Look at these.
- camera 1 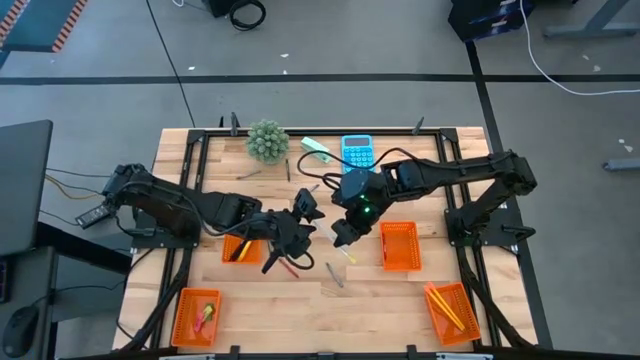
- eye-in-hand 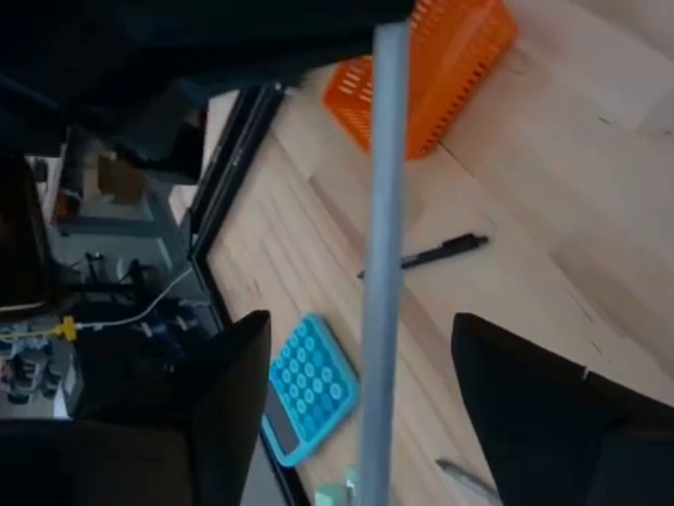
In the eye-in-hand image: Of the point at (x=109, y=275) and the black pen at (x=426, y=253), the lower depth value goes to the black pen at (x=426, y=253).
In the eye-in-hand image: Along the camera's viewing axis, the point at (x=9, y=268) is 114 mm out.
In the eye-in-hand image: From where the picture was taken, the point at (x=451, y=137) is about 390 mm away.
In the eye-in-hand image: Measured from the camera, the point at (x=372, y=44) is 98 mm away.
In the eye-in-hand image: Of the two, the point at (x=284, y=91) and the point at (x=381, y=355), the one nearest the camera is the point at (x=381, y=355).
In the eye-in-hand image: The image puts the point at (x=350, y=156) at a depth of 483 mm.
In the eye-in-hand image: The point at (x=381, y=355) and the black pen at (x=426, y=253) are 305 mm apart.
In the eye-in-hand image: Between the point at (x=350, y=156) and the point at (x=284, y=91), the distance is 146 mm.
